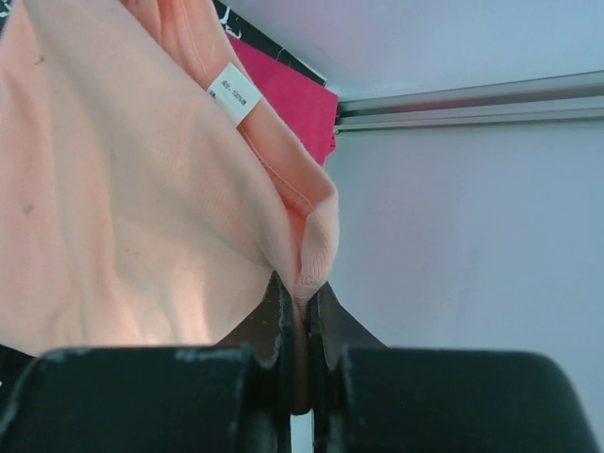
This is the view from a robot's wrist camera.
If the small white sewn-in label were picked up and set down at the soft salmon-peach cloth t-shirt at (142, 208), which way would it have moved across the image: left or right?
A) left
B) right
A)
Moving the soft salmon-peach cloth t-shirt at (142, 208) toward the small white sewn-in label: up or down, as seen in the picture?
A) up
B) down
A)
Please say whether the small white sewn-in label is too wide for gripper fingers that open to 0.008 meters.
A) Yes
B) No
A)
